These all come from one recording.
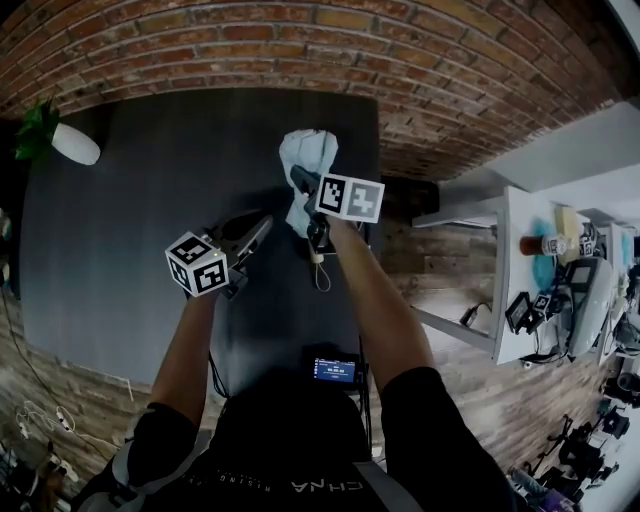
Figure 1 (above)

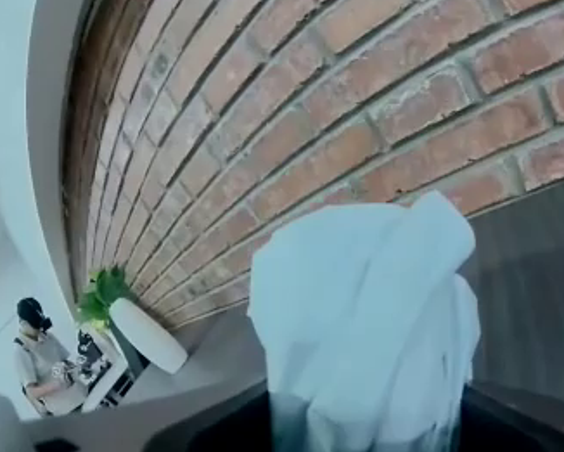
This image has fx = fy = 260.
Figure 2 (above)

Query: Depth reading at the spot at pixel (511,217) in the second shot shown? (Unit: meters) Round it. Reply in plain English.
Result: 0.21 m.
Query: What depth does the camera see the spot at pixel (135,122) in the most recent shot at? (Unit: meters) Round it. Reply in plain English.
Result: Estimated at 0.53 m.
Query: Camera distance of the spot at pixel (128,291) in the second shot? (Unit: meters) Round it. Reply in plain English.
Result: Approximately 1.17 m.
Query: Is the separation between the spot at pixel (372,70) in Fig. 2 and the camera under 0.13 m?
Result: no
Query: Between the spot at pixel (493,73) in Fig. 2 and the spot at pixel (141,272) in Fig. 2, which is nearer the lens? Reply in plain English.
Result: The nearer one is the spot at pixel (493,73) in Fig. 2.
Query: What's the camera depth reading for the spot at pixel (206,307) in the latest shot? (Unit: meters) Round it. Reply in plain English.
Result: It's about 0.80 m away.
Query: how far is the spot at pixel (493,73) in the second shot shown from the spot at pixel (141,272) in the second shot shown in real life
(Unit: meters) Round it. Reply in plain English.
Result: Around 1.09 m, point to point.
